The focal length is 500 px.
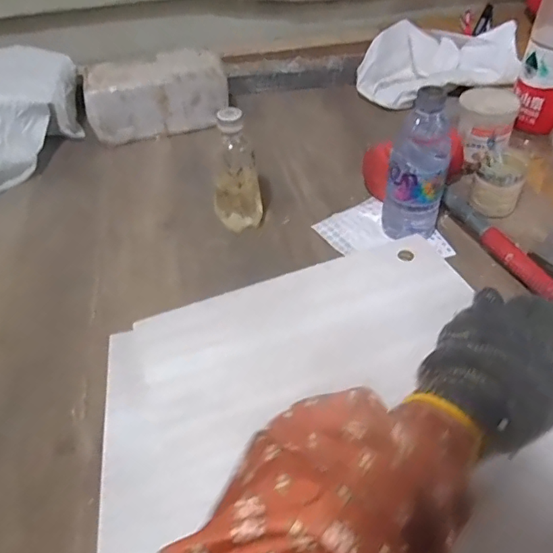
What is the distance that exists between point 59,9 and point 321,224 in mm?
749

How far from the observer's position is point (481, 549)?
29.3cm

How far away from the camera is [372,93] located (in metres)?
0.921

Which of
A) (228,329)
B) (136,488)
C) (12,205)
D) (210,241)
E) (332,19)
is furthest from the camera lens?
(332,19)

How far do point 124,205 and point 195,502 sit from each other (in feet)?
1.702

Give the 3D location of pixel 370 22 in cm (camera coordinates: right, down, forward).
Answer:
(21.6, -58.1, 113.4)

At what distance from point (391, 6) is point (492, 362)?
1.033 m

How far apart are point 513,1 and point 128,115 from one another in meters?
0.935

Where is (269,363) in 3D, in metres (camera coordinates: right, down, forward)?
(-0.005, 0.068, 0.388)

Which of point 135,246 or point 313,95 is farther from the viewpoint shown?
point 313,95

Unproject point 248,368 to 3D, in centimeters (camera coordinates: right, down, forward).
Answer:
(-2.2, 7.1, 38.5)

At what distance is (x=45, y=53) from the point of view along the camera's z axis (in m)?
0.848

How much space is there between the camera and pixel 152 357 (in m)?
0.394

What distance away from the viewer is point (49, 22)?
103.5 cm

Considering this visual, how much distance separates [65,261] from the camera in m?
0.645

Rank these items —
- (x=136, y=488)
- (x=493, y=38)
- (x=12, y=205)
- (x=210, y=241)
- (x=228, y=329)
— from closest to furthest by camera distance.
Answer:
(x=136, y=488) → (x=228, y=329) → (x=210, y=241) → (x=12, y=205) → (x=493, y=38)

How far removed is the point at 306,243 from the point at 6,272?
0.386 m

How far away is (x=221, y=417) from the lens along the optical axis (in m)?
0.358

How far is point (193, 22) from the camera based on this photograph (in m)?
1.078

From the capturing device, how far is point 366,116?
89.9 cm

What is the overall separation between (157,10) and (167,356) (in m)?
0.923

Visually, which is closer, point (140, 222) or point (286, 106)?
point (140, 222)
